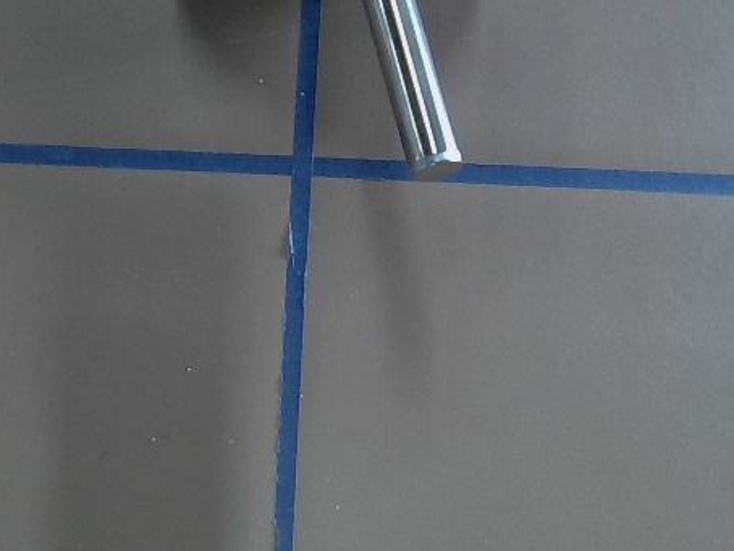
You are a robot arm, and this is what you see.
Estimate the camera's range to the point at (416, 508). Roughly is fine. 37 centimetres
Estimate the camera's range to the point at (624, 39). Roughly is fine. 38 centimetres
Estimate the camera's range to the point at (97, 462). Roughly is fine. 36 centimetres
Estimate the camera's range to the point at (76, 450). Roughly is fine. 36 centimetres
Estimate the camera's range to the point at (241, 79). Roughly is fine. 37 centimetres
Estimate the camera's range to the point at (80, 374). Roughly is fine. 37 centimetres
